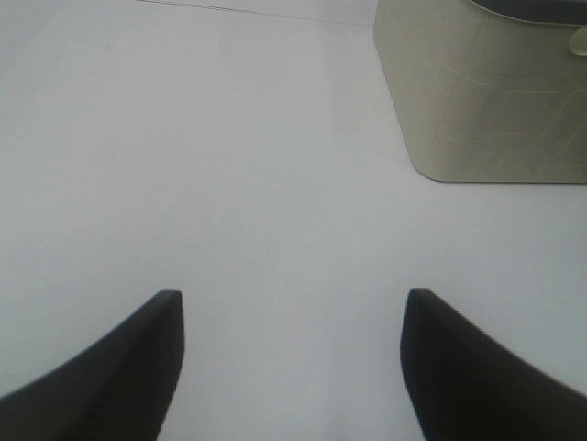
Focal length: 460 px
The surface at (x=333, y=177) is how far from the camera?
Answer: That's 18.4 inches.
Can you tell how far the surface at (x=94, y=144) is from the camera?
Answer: 18.6 inches, roughly.
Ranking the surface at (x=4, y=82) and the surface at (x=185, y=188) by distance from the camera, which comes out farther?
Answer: It would be the surface at (x=4, y=82).
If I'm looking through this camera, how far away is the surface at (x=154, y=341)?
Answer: 3.8 inches, roughly.
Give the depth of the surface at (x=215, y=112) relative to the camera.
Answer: Roughly 20.4 inches from the viewpoint.
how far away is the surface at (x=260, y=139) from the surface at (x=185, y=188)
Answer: 4.0 inches or so.
